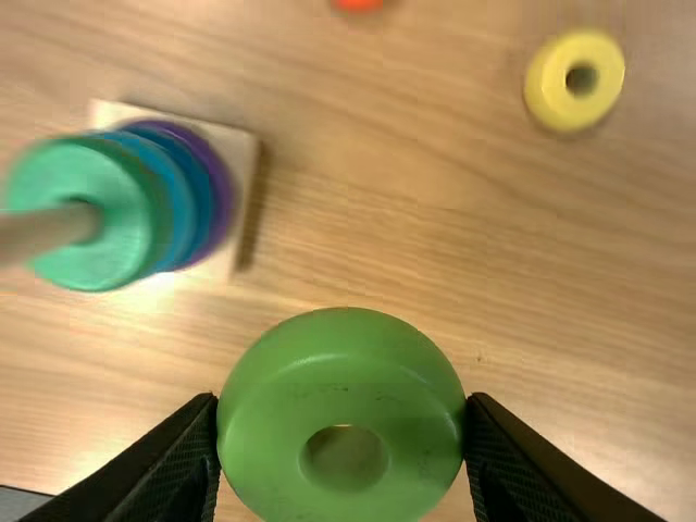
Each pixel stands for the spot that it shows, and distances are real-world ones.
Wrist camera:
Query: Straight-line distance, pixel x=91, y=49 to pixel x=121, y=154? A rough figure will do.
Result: About 0.12 m
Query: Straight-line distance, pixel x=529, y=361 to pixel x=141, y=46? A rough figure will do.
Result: About 0.30 m
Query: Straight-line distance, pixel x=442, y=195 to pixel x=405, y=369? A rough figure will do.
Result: About 0.19 m
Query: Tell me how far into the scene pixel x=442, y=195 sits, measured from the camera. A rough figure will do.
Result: About 0.25 m
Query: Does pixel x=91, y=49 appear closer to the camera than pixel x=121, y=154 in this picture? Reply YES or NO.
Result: NO
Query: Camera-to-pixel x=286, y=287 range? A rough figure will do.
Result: About 0.26 m
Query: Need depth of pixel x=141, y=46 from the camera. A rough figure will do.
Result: About 0.23 m
